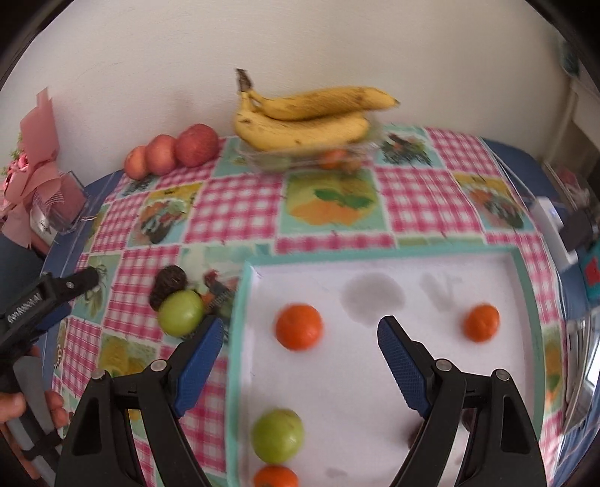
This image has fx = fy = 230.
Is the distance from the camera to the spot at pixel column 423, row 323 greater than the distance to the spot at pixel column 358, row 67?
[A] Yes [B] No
[B]
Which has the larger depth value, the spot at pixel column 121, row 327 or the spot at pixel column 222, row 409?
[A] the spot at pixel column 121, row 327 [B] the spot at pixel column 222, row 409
[A]
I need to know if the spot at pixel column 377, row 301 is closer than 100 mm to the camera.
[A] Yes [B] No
[B]
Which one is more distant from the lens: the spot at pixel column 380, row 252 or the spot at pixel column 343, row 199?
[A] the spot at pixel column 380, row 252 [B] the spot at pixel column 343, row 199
[B]
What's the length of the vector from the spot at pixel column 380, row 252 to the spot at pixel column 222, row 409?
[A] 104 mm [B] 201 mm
[B]
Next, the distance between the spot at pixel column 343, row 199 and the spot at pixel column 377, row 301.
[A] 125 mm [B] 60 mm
[A]
